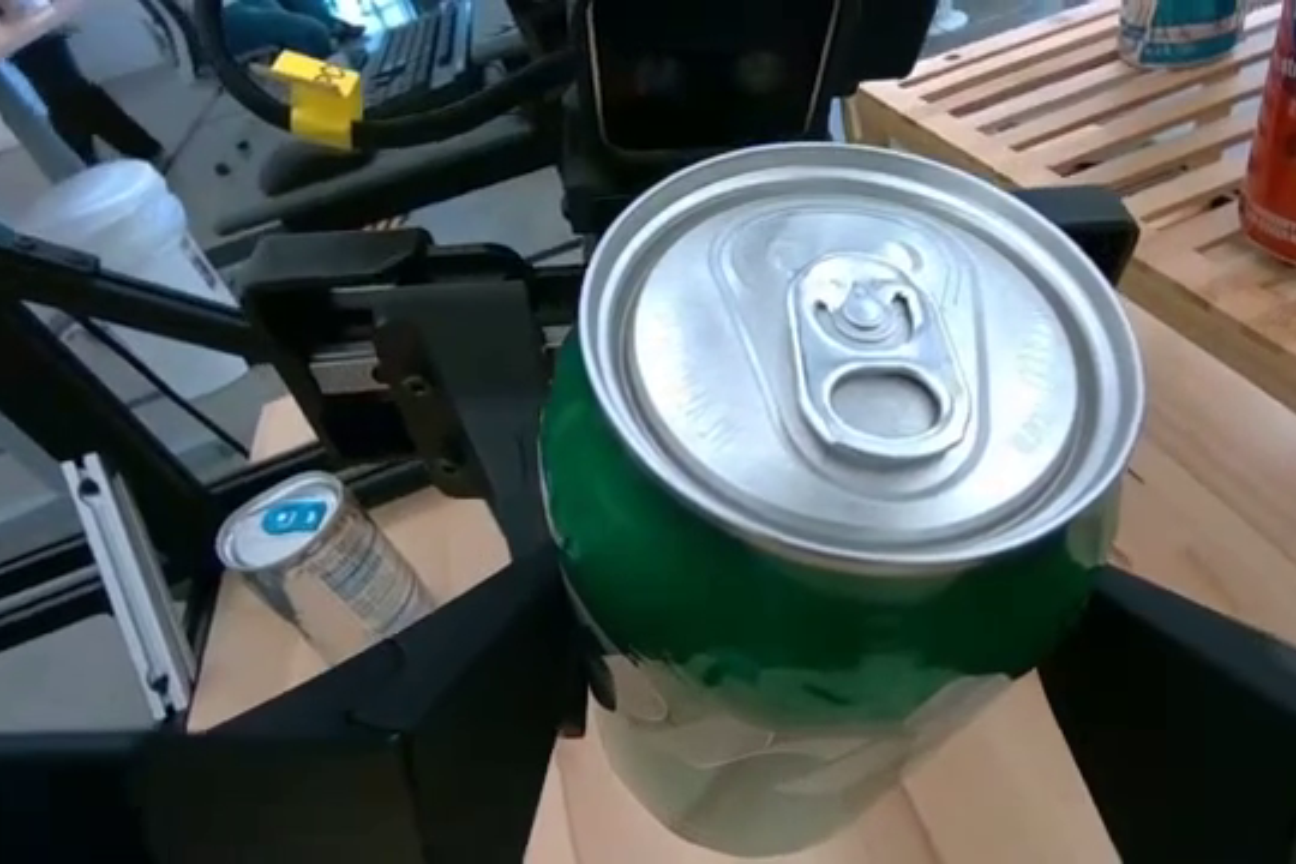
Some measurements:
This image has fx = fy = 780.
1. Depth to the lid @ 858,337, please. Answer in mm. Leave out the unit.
77
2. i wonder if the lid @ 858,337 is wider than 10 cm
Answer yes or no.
no
